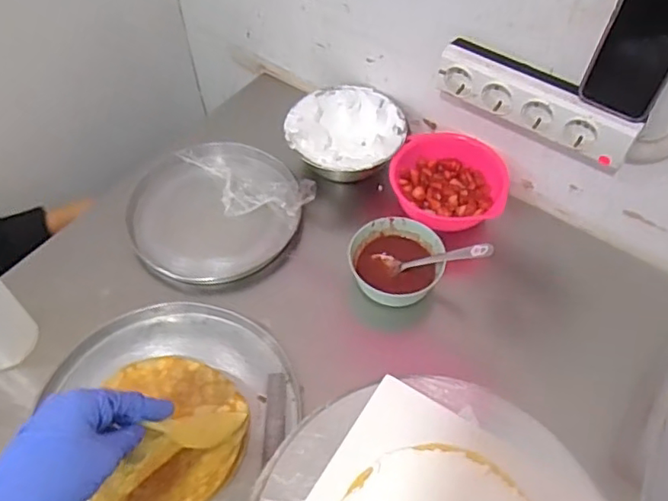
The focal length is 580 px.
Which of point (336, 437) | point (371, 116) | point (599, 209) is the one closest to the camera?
point (336, 437)

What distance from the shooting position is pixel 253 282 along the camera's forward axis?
763 millimetres

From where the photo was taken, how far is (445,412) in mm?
509

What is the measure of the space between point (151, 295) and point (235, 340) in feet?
0.430

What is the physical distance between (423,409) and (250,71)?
721 mm

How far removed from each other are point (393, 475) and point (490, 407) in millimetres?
111

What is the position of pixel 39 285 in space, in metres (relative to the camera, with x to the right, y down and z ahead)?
(-0.373, 0.044, 0.739)

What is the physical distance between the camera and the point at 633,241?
754 millimetres

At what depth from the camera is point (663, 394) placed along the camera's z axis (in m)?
0.629

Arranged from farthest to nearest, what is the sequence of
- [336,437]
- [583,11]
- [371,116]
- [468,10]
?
[371,116], [468,10], [583,11], [336,437]

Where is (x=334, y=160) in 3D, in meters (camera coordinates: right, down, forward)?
(0.000, -0.123, 0.794)

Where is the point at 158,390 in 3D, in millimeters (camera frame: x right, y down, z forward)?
(-190, 153, 635)

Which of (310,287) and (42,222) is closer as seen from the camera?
(310,287)

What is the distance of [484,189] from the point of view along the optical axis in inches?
31.55

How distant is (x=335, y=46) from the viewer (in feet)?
2.818

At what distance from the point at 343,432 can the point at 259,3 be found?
672mm

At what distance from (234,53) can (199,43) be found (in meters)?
0.090

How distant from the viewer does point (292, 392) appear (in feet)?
2.152

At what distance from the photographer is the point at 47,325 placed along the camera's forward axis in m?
0.707

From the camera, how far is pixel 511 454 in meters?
0.491

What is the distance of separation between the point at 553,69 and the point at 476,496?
1.542 feet

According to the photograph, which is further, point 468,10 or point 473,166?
point 473,166

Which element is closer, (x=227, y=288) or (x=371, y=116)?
(x=227, y=288)
